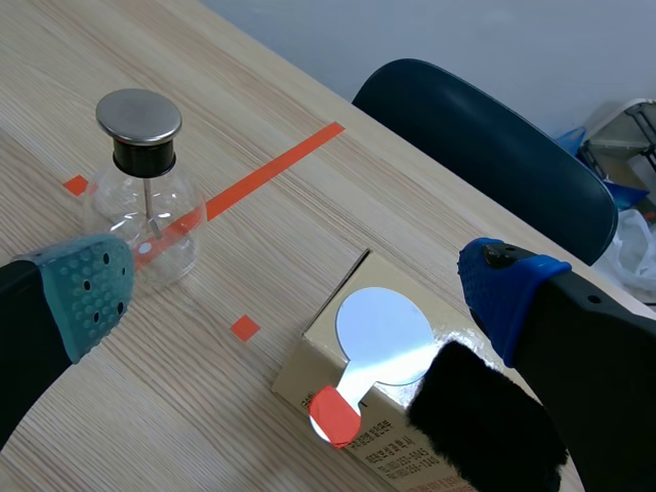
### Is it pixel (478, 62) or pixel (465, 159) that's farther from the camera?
Pixel (478, 62)

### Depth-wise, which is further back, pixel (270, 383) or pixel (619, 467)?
Pixel (270, 383)

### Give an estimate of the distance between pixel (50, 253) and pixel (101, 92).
Approximately 19 in

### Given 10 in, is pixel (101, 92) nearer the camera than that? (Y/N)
N

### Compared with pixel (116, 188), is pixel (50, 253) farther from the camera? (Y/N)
N

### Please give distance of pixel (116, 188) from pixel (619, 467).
Approximately 12 in

